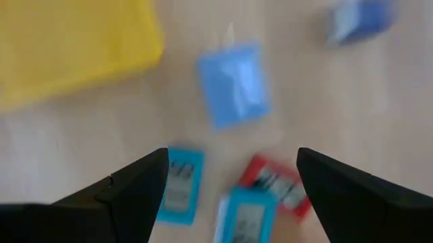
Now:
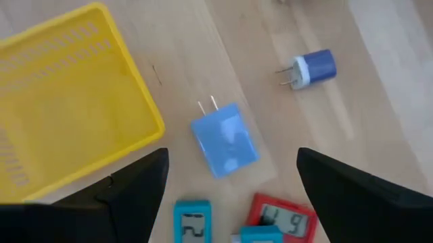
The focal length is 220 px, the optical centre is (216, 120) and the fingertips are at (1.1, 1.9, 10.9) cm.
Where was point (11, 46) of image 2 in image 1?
out of view
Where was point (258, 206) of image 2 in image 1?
[255, 167]
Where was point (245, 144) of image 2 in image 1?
[254, 93]
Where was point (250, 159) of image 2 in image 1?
[257, 113]
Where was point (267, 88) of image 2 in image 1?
[298, 34]
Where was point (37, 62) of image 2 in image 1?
out of view
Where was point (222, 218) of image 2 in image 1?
[214, 173]
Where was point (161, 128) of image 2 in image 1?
[159, 50]
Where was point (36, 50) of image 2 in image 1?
out of view
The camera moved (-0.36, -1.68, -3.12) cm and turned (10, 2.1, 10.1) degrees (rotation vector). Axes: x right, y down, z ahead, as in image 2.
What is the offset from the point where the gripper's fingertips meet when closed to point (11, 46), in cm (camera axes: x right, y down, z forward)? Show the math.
Match in image 1: out of view, so can't triangulate
Depth by eye ≈ 16.2 cm
Right of the camera = (x − centre x) × depth ÷ focal length = (11 − 216) × 16.2 ÷ 220 = -15.1 cm
Down from the camera = (y − centre y) × depth ÷ focal length = (46 − 120) × 16.2 ÷ 220 = -5.4 cm
Offset = (right, down, depth) − fingertips = (-15.1, -5.4, 16.2) − (1.1, 1.9, 10.9) = (-16.2, -7.3, 5.3) cm
Between the fingers? no
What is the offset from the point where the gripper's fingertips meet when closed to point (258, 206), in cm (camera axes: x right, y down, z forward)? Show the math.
Match in image 1: (255, 167)
Lens distortion: small
With the camera's turn undone = (255, 167) rotated by (-10, -2.1, -10.1) degrees = (260, 201)
Disparity in y = 201 − 206 = -5 px, too small to triangulate
Depth by eye ≈ 20.8 cm
Right of the camera = (x − centre x) × depth ÷ focal length = (258 − 216) × 20.8 ÷ 220 = 4.0 cm
Down from the camera = (y − centre y) × depth ÷ focal length = (206 − 120) × 20.8 ÷ 220 = 8.1 cm
Offset = (right, down, depth) − fingertips = (4.0, 8.1, 20.8) − (1.1, 1.9, 10.9) = (2.9, 6.2, 9.9) cm
Between the fingers? no
